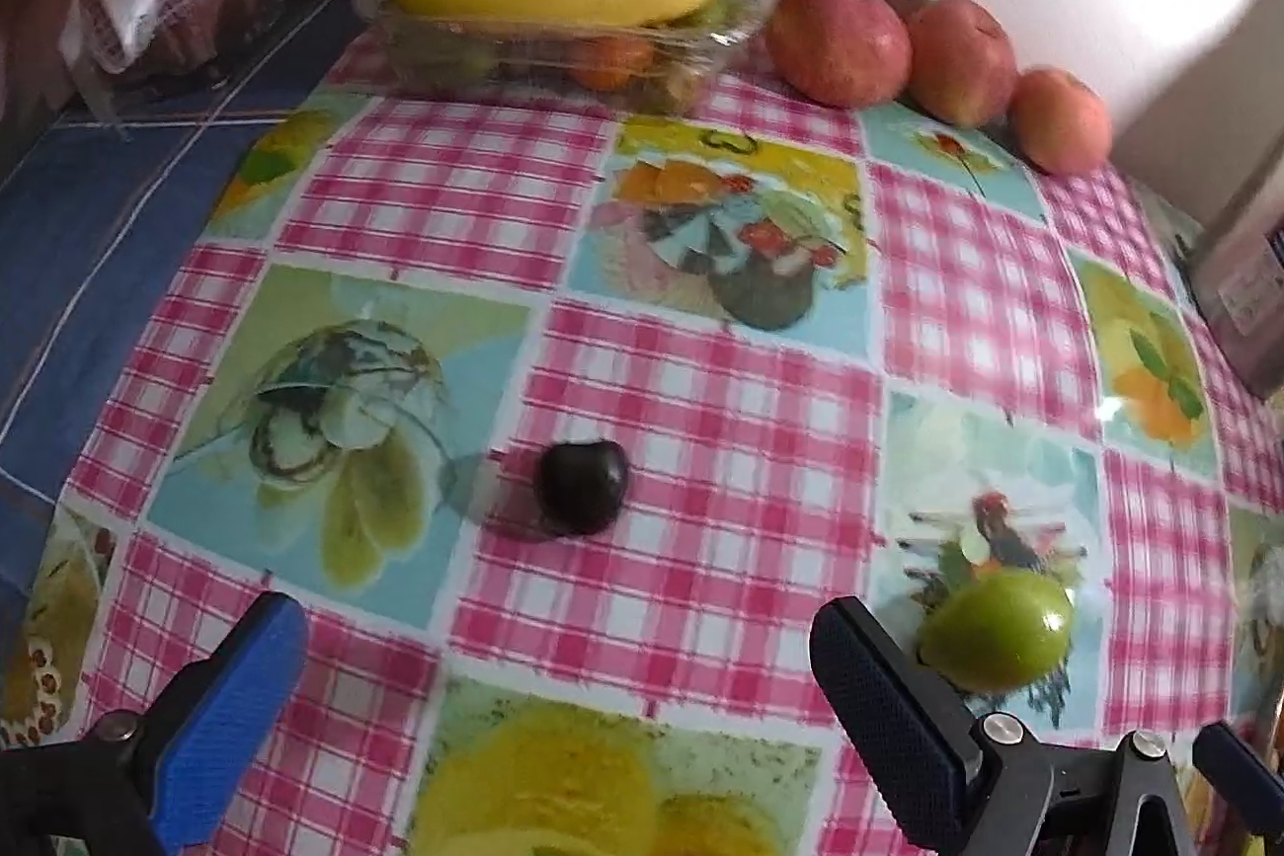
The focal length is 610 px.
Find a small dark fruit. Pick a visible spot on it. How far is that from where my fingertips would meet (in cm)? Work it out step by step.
Where the fingertips would meet: pixel (552, 576), depth ~ 13.1 cm
Small dark fruit: pixel (584, 479), depth ~ 16.3 cm
Forward = object depth - fingertip depth = 16.3 - 13.1 = 3.2 cm
Right of the fingertips ~ 0.8 cm
Down from the fingertips ~ -1.8 cm
Straight-line distance = sqrt(forward**2 + right**2 + down**2) = sqrt(3.2**2 + 0.8**2 + (-1.8)**2) = 3.8 cm
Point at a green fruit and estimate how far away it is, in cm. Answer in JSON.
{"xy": [1001, 630], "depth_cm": 13.0}
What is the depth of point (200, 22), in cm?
26.6
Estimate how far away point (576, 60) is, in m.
0.241
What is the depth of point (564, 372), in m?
0.200
